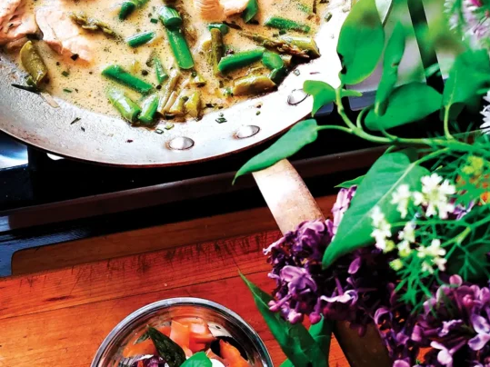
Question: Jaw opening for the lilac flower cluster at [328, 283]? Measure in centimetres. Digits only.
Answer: 6.9

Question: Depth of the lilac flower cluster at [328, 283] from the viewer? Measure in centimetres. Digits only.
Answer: 60.6

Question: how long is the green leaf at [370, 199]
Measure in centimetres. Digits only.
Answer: 7.7

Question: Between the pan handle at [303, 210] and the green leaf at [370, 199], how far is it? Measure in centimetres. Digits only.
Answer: 7.6

